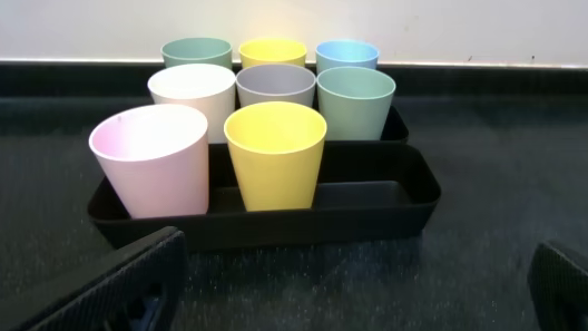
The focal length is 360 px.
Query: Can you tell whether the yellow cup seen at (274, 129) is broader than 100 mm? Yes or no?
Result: No.
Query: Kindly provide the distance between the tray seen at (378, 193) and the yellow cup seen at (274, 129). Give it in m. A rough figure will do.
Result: Around 0.11 m.
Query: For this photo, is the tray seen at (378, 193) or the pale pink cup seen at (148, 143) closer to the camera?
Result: The pale pink cup.
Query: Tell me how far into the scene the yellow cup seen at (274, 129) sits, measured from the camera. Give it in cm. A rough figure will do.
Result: Around 30 cm.
